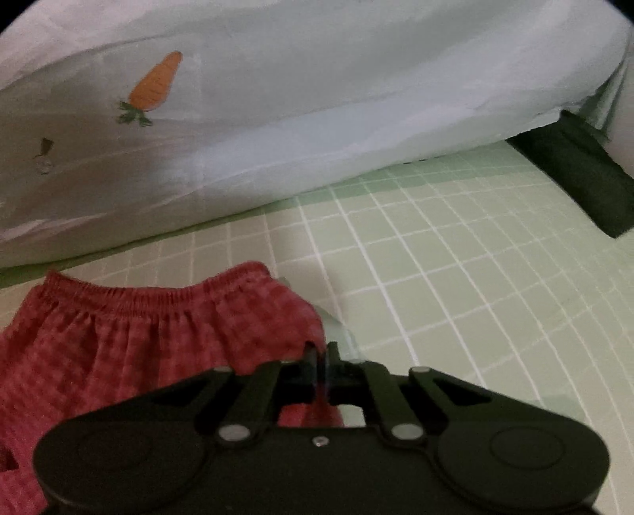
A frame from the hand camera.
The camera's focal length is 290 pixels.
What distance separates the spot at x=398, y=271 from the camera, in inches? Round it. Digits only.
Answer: 9
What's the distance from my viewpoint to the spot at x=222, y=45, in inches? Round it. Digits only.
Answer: 6
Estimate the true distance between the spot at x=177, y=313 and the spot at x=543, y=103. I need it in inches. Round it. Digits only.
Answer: 19
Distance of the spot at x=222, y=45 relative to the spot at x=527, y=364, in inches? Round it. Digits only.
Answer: 13
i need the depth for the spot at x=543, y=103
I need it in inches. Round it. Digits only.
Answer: 10
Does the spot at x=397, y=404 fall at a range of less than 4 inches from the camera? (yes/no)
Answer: yes
